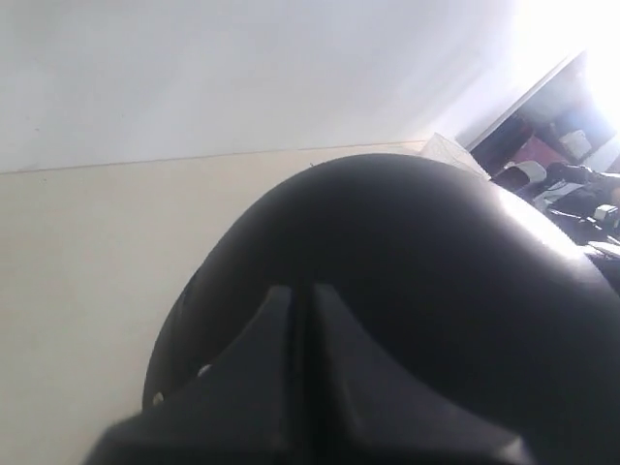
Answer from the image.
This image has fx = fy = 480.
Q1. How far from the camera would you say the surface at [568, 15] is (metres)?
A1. Around 1.509 metres

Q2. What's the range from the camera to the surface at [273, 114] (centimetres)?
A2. Around 82.4 centimetres

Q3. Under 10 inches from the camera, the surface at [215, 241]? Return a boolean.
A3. False

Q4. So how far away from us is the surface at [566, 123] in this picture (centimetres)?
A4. Around 302.0 centimetres

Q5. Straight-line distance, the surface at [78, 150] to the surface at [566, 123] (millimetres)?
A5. Around 3121 millimetres

